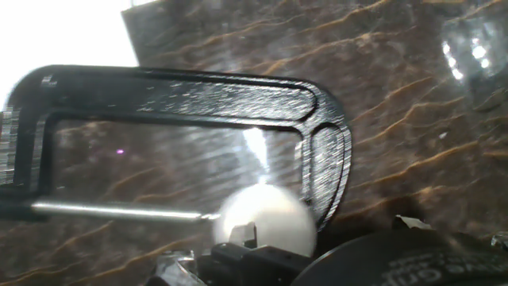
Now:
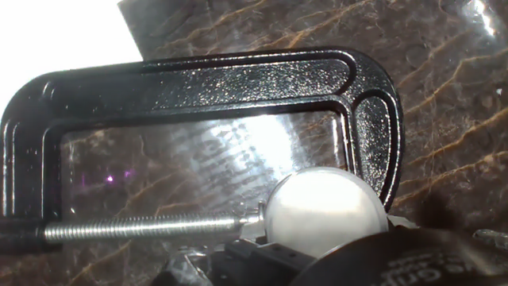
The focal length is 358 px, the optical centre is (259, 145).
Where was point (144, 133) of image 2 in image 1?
[132, 130]
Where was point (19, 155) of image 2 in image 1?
[20, 134]
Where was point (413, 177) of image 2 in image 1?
[358, 198]
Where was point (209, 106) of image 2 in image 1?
[190, 115]
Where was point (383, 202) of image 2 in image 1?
[326, 217]
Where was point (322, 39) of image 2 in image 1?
[296, 70]
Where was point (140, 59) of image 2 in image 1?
[135, 64]
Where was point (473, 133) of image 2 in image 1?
[416, 167]
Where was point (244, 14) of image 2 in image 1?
[231, 38]
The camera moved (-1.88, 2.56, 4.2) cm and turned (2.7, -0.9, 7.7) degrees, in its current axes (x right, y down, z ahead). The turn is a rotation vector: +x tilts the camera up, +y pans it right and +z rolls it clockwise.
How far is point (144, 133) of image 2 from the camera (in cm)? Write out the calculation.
Match in image 1: (132, 130)
Lens distortion: small
With the camera's turn undone = (132, 130) rotated by (-2.7, 0.9, -7.7) degrees = (139, 164)
Disparity in y = 164 - 133 = 31 px
Pixels from centre = 164 - 145 = 19 px
Depth = (focal length * move down - pixels from centre * move ahead) / disparity = (358 * 2.56 - 19 * 4.2) / 31 = (916.48 - 79.8) / 31 = 836.68 / 31 = 27.0 cm
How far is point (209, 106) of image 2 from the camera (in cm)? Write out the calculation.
Match in image 1: (190, 115)
Lens distortion: small
With the camera's turn undone = (190, 115) rotated by (-2.7, 0.9, -7.7) degrees = (194, 141)
Disparity in y = 141 - 106 = 35 px
Pixels from centre = 141 - 145 = -4 px
Depth = (focal length * move down - pixels from centre * move ahead) / disparity = (358 * 2.56 - (-4) * 4.2) / 35 = (916.48 - (-16.8)) / 35 = 933.28 / 35 = 26.7 cm
